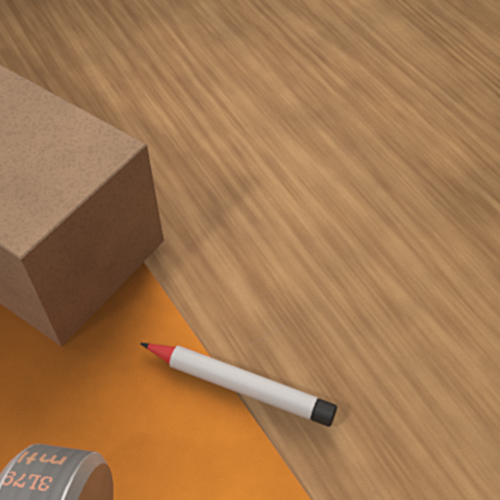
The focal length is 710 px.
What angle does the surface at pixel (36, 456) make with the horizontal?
~44 deg
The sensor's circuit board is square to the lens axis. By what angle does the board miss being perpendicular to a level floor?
~54 deg
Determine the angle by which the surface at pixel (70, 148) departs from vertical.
~90 deg
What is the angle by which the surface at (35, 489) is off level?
~17 deg
